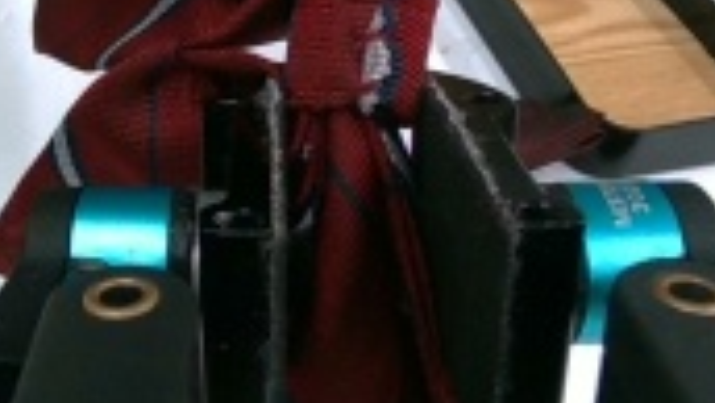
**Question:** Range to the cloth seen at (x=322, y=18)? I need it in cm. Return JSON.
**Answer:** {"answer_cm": 8.7}

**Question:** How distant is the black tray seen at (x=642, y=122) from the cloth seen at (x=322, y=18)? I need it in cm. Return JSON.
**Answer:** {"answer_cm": 31.9}

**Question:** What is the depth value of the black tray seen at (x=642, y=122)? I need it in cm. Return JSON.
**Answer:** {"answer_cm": 38.3}

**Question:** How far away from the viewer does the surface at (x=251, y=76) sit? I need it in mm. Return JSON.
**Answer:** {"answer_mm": 92}

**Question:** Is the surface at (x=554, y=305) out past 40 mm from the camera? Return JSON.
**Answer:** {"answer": true}

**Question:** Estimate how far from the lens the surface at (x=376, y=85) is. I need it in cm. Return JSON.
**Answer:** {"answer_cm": 8.9}

